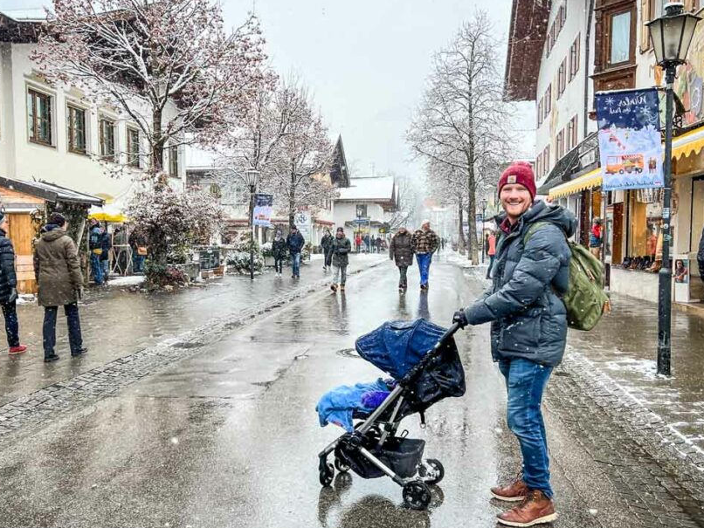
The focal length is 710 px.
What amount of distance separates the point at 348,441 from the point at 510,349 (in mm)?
1136

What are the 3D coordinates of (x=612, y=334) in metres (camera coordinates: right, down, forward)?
(4.02, 1.10, 11.13)

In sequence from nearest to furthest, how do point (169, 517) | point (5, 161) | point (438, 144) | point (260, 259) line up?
point (169, 517)
point (5, 161)
point (260, 259)
point (438, 144)

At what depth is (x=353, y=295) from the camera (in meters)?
18.4

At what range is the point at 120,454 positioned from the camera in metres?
5.13

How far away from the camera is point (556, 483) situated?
4.68 metres

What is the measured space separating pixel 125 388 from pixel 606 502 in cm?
495

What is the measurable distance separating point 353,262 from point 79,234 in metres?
25.4

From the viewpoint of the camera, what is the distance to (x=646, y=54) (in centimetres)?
1828

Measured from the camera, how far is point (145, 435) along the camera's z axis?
5.60 m

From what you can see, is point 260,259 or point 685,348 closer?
point 685,348

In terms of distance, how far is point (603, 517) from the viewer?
4128 mm

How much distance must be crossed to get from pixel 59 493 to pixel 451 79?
39809 millimetres

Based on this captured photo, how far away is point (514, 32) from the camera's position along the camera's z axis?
131 feet

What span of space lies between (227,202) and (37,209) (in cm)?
3669

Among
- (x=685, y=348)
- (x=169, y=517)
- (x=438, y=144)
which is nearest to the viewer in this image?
(x=169, y=517)

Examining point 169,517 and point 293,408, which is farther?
point 293,408

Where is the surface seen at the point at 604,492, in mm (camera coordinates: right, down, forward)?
(1608, 1459, 4548)

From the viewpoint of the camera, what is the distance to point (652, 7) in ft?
58.7

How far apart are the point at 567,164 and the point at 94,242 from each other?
1660cm

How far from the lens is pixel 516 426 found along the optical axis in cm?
407

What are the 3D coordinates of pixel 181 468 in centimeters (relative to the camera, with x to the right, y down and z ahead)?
(-119, 142, 481)

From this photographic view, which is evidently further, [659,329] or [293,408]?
[659,329]
